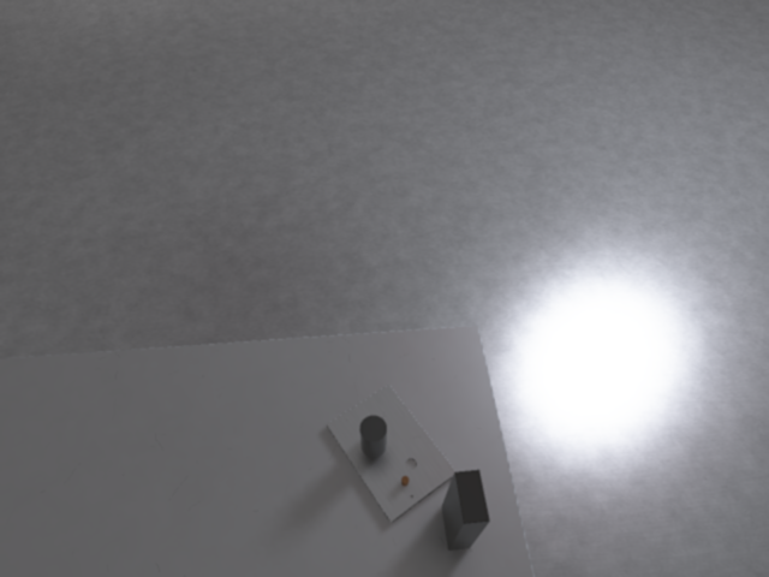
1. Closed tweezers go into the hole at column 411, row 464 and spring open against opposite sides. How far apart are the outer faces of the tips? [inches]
About 0.6 in
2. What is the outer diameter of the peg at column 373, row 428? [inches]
About 1.5 in
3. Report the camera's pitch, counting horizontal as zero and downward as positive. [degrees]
About 54 degrees
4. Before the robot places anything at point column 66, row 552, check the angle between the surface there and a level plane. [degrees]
About 0 degrees
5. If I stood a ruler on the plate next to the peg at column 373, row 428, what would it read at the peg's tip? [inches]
About 2.6 in
